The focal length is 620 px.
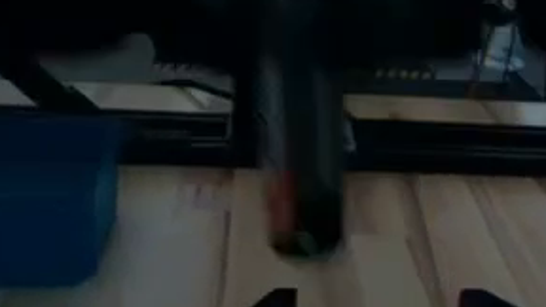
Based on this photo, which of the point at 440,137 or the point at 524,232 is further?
the point at 440,137

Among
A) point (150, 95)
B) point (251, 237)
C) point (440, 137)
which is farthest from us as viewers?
point (150, 95)

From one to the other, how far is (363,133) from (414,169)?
0.063m

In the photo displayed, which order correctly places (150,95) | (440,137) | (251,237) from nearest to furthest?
(251,237)
(440,137)
(150,95)

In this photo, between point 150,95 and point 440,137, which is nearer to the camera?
point 440,137

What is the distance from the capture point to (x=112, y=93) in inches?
26.82

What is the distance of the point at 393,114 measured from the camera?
64.9 cm

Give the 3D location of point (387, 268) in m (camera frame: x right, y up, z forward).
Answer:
(0.083, -0.083, 0.434)

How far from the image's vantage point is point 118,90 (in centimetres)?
69.5

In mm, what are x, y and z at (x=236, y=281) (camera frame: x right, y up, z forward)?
(-25, -88, 417)

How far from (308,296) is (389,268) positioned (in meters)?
0.069

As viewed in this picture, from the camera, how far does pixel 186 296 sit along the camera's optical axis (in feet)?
1.318

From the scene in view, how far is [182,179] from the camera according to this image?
540 millimetres

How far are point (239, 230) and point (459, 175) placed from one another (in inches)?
8.75

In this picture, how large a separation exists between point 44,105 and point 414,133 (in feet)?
1.101

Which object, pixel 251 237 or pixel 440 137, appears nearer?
pixel 251 237

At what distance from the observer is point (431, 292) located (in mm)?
412

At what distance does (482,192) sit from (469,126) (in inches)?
3.99

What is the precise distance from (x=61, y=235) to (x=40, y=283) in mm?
41

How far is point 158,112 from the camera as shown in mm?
612

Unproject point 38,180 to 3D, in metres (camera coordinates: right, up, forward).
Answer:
(-0.175, -0.022, 0.474)

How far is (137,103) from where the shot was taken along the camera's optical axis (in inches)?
25.86

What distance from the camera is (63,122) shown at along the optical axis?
0.484 metres
